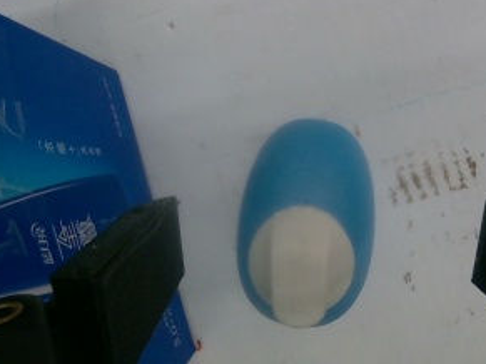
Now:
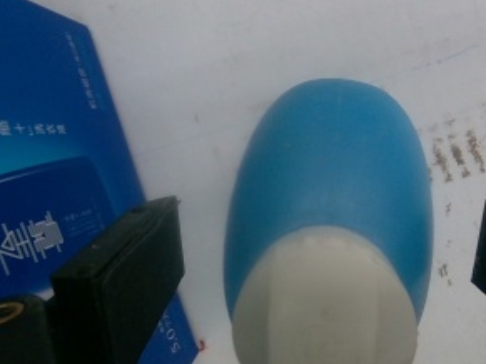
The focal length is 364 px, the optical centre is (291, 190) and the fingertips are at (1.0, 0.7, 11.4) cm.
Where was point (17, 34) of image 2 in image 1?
[71, 77]
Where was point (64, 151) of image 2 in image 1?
[99, 169]
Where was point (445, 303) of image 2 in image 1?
[409, 305]
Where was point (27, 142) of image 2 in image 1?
[75, 160]
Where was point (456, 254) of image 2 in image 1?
[418, 263]
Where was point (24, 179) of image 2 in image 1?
[73, 188]
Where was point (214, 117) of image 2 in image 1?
[218, 146]
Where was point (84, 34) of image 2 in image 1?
[114, 77]
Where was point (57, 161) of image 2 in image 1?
[95, 176]
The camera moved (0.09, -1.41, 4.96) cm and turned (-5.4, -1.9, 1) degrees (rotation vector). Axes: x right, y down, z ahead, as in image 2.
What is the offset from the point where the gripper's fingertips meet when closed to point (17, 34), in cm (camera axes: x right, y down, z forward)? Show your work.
Same point in image 1: (71, 77)
Lens distortion: small
Corrected for the turn = (71, 77) rotated by (5.4, 1.9, -1) degrees = (78, 45)
Parallax in x = 78 − 17 = 61 px
Pixels from centre = 78 − 291 = -213 px
Depth = (focal length × move right − pixels from centre × move ahead) / parallax = (364 × 0.09 − (-213) × 4.96) / 61 = (32.76 − (-1056.48)) / 61 = 1089.24 / 61 = 17.9 cm
Right of the camera ≈ -13.6 cm
Down from the camera ≈ -7.8 cm
Offset = (right, down, depth) − fingertips = (-13.6, -7.8, 17.9) − (1.0, 0.7, 11.4) = (-14.6, -8.5, 6.5) cm
Would closing now pinch that exact spot? no
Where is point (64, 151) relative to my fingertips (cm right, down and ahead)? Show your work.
Same point in image 1: (99, 169)
Lens distortion: small
Corrected for the turn = (99, 169) rotated by (5.4, 1.9, -1) degrees = (112, 138)
Parallax in x = 112 − 64 = 48 px
Pixels from centre = 112 − 291 = -179 px
Depth = (focal length × move right − pixels from centre × move ahead) / parallax = (364 × 0.09 − (-179) × 4.96) / 48 = (32.76 − (-887.84)) / 48 = 920.6 / 48 = 19.2 cm
Right of the camera = (x − centre x) × depth / focal length = (64 − 291) × 19.2 / 364 = -12.0 cm
Down from the camera = (y − centre y) × depth / focal length = (151 − 190) × 19.2 / 364 = -2.1 cm
Offset = (right, down, depth) − fingertips = (-12.0, -2.1, 19.2) − (1.0, 0.7, 11.4) = (-13.0, -2.8, 7.8) cm
Would closing now pinch that exact spot? no
